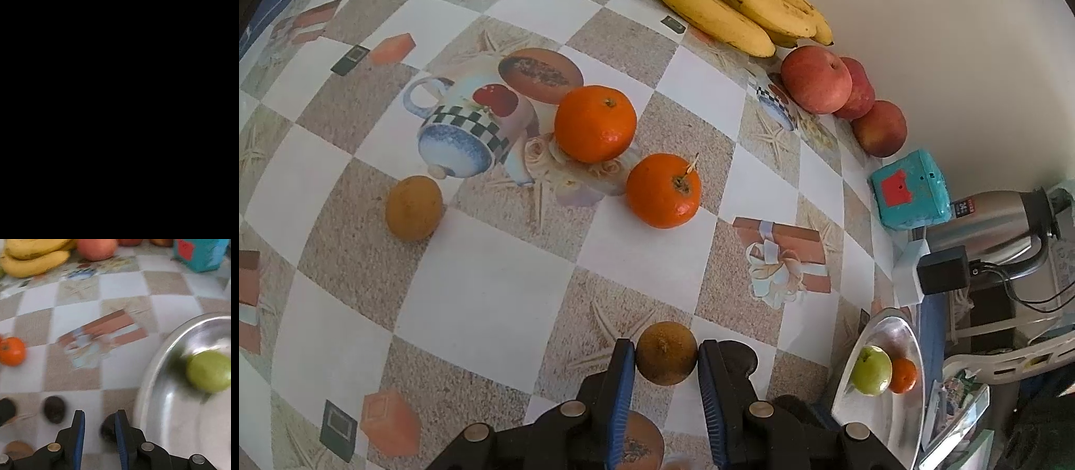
The depth of the metal bowl at x=154, y=375 is 5.4in.
The range from the camera to the point at x=30, y=240 is 10.1in.
The camera's distance to the green fruit at x=212, y=371 comes out to 5.3in.
